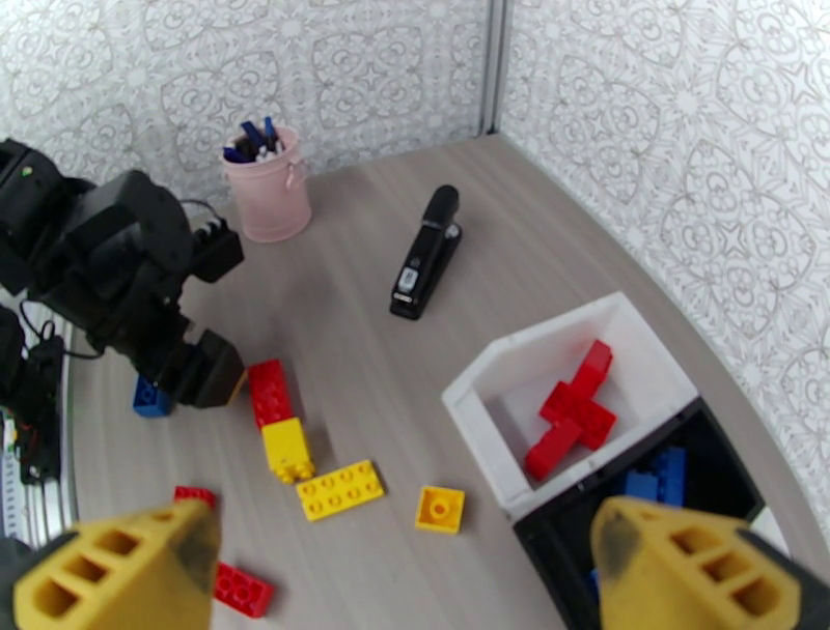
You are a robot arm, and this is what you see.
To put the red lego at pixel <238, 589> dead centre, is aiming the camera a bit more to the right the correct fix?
No
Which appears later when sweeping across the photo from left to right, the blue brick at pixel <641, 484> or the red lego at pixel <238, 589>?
The blue brick
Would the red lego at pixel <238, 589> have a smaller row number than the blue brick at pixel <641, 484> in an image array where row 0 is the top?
No
